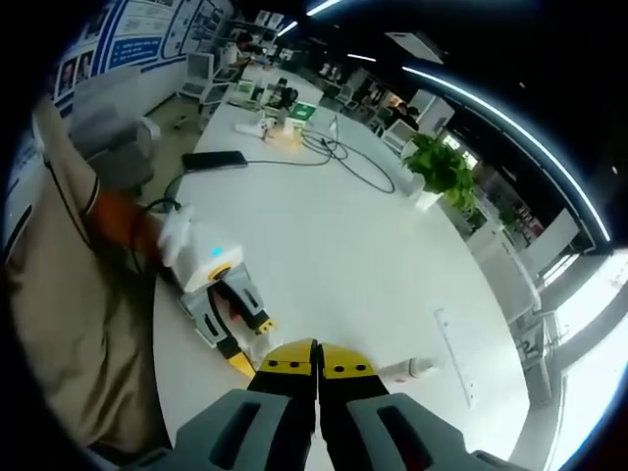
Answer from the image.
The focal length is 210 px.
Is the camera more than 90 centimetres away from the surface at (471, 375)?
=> No.
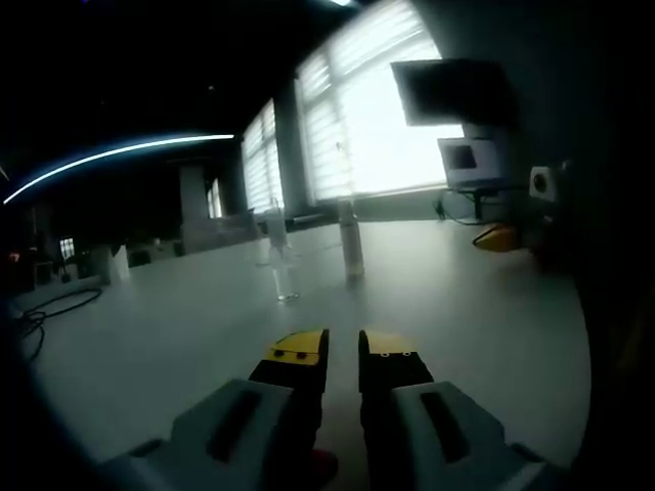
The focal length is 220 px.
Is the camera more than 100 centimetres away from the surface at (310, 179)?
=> Yes.
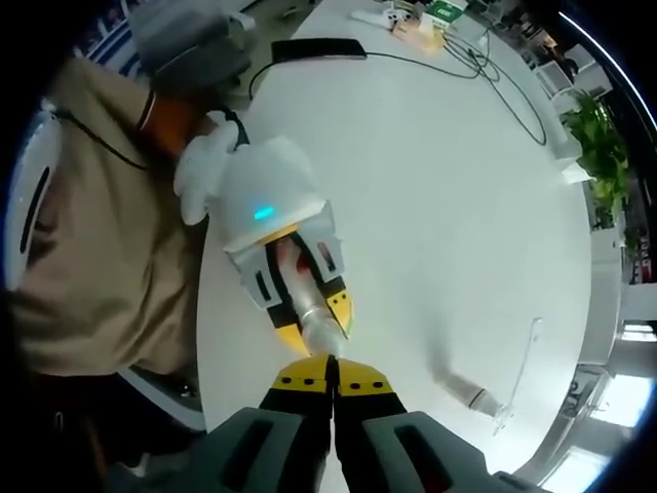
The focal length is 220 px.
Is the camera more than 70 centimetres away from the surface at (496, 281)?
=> No.
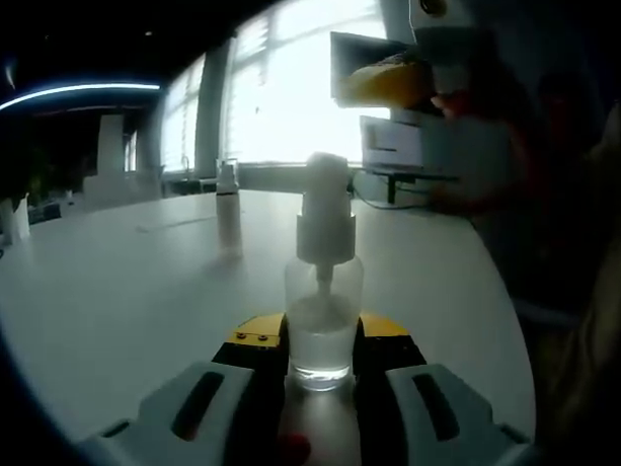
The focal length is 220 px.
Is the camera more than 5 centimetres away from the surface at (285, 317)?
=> Yes.
